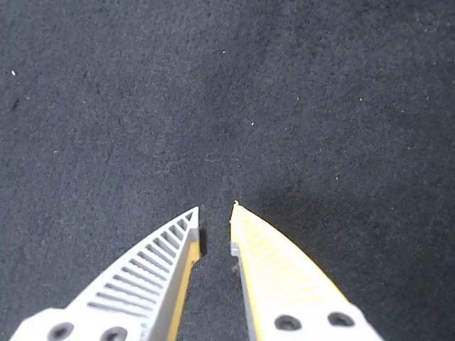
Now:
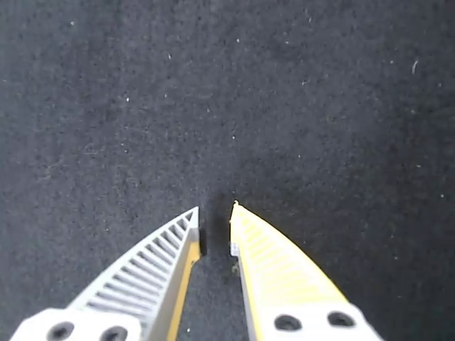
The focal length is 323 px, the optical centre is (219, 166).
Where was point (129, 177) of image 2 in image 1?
[235, 188]
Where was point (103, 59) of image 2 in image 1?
[240, 87]
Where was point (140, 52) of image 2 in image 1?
[273, 88]
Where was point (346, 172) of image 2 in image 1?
[430, 232]
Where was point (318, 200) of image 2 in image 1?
[400, 250]
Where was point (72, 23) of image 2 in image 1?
[222, 52]
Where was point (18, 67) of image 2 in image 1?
[166, 76]
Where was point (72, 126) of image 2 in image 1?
[199, 135]
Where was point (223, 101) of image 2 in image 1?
[335, 145]
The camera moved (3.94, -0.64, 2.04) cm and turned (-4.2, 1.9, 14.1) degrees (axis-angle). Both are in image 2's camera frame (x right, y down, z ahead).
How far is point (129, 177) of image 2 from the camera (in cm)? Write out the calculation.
Same point in image 1: (235, 188)
Lens distortion: small
Without the rotation = (235, 188) rotated by (4.2, -1.9, -14.1) degrees = (226, 161)
Disparity in x = 226 - 129 = 97 px
Pixels from centre = 226 - 219 = 7 px
Depth = (focal length * move right - pixels from centre * move ahead) / disparity = (323 * 3.94 - 7 * 2.04) / 97 = (1272.62 - 14.28) / 97 = 1258.34 / 97 = 13.0 cm
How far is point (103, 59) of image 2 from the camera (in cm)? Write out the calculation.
Same point in image 1: (240, 87)
Lens distortion: small
Without the rotation = (240, 87) rotated by (4.2, -1.9, -14.1) degrees = (206, 60)
Disparity in x = 206 - 103 = 103 px
Pixels from centre = 206 - 219 = -13 px
Depth = (focal length * move right - pixels from centre * move ahead) / disparity = (323 * 3.94 - (-13) * 2.04) / 103 = (1272.62 - (-26.52)) / 103 = 1299.14 / 103 = 12.6 cm
